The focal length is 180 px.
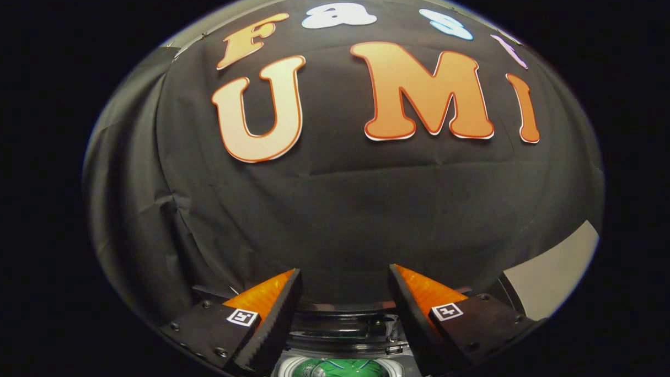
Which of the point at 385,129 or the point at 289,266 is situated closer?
the point at 385,129

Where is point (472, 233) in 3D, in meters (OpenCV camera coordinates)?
(0.452, 0.166, 0.434)

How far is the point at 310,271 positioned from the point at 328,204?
1.060 feet

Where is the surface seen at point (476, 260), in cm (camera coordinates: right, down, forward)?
(54.6, 31.9, 46.4)

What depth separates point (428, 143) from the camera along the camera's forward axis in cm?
38.2

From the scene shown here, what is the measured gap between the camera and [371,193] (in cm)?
44.7

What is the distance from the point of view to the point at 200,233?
50.5 centimetres

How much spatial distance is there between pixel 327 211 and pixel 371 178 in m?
0.156

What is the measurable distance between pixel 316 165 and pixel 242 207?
1.012 feet

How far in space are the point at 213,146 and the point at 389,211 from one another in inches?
23.92

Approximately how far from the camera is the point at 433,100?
1.110 feet

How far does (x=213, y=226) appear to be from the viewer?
1.826ft

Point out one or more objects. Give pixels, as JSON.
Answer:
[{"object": "washing machine", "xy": [344, 335]}]

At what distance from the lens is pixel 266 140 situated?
0.442 m

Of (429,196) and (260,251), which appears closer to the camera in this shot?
(429,196)

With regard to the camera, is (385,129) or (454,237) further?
(454,237)

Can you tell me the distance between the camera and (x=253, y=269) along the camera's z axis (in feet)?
2.096

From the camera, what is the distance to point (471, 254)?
457 mm
